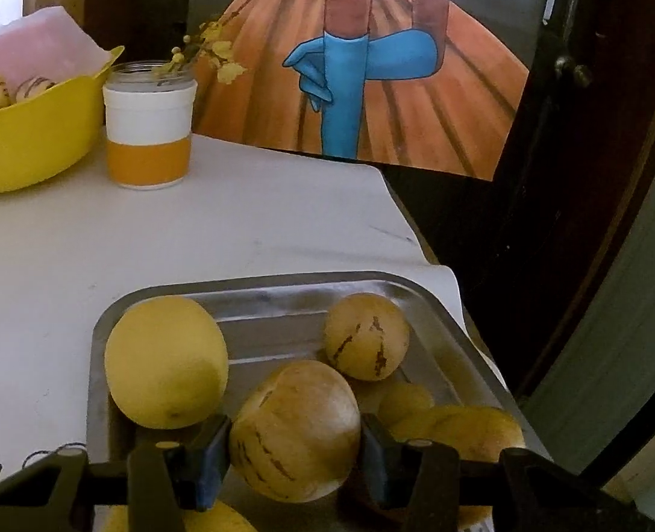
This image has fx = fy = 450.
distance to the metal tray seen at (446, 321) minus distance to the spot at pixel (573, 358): -484 millimetres.
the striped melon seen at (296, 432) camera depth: 123 millimetres.
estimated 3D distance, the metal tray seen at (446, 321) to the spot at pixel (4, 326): 266 millimetres.
